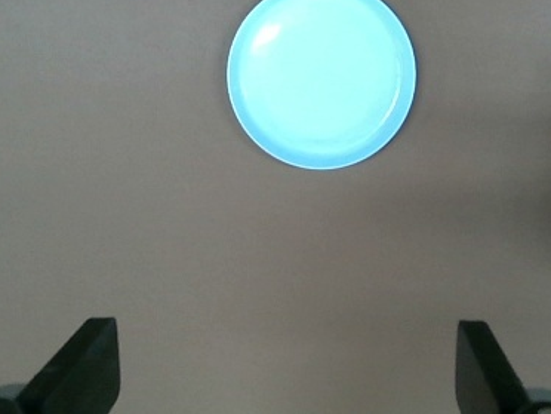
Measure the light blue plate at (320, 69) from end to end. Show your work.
True size: about 18.6 cm
Edge pixels: (255, 141), (388, 8)
Size in pixels = sqrt((388 - 255)^2 + (141 - 8)^2) = 188 px
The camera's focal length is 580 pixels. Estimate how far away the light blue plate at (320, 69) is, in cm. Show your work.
Distance from the camera = focal length * true size / size in pixels = 580 * 18.6 / 188 = 57.4 cm
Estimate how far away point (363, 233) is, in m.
0.605
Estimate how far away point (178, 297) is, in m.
0.616
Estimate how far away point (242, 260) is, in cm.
61.0
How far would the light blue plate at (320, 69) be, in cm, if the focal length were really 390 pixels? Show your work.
Distance from the camera = focal length * true size / size in pixels = 390 * 18.6 / 188 = 38.6 cm
